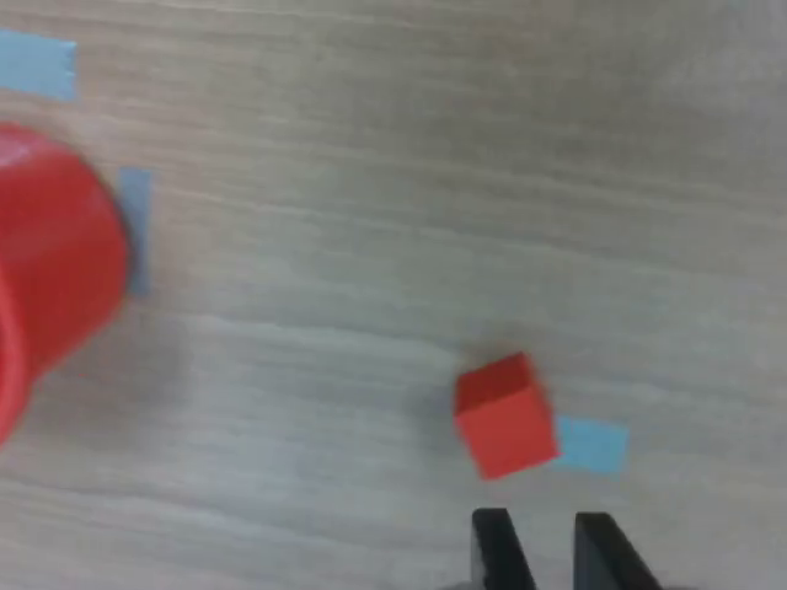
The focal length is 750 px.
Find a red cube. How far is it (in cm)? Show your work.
Location: (504, 411)
Opposite edges: (485, 367), (524, 468)
Span in pixels = sqrt((524 - 485)^2 + (468 - 367)^2) = 108 px
Physical span: about 3.4 cm
Distance from the camera = focal length * physical span / span in pixels = 750 * 3.4 / 108 = 23.6 cm
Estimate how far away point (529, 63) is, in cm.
21.3
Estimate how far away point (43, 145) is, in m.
0.230
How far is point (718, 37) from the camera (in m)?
0.206
